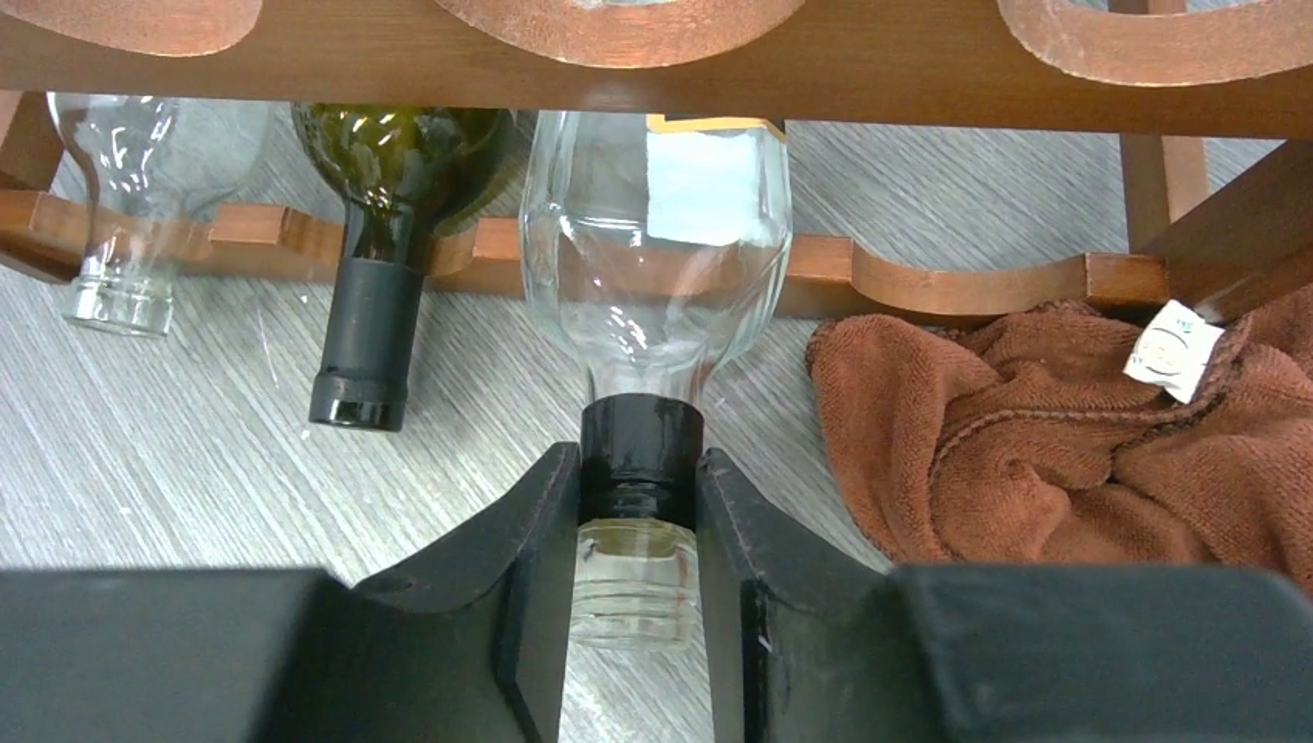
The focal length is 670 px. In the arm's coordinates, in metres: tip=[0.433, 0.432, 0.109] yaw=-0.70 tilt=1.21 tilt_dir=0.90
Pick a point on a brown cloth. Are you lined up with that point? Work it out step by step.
Brown cloth: pixel (1014, 457)
Where the gripper would land if it went straight down: (634, 460)
Offset right in the picture ≈ 0.105 m
Offset up in the picture ≈ 0.009 m
Picture right, in the arm's axes = (cos(yaw), sin(yaw)) = (cos(-0.70), sin(-0.70)) = (0.765, -0.644)
Picture up, in the arm's axes = (-sin(yaw), cos(yaw)) = (0.644, 0.765)
Move = offset right × picture right + offset up × picture up = 0.105 × (0.765, -0.644) + 0.009 × (0.644, 0.765) = (0.086, -0.061) m
New position = tip + move = (0.433, 0.432) + (0.086, -0.061) = (0.519, 0.371) m
Length of the move = √(0.086² + (-0.061)²) = 0.105 m
Lined up (within 0.02 m)? 0.105 ≥ 0.02, so no
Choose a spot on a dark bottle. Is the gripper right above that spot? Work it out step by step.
Dark bottle: pixel (407, 161)
Where the gripper would land if it went straight down: (634, 460)
Offset right in the picture ≈ -0.078 m
Offset up in the picture ≈ 0.108 m
Picture right, in the arm's axes = (cos(yaw), sin(yaw)) = (cos(-0.70), sin(-0.70)) = (0.765, -0.644)
Picture up, in the arm's axes = (-sin(yaw), cos(yaw)) = (0.644, 0.765)
Move = offset right × picture right + offset up × picture up = -0.078 × (0.765, -0.644) + 0.108 × (0.644, 0.765) = (0.010, 0.133) m
New position = tip + move = (0.433, 0.432) + (0.010, 0.133) = (0.443, 0.565) m
Length of the move = √(0.010² + 0.133²) = 0.133 m
Lined up (within 0.02 m)? 0.133 ≥ 0.02, so no
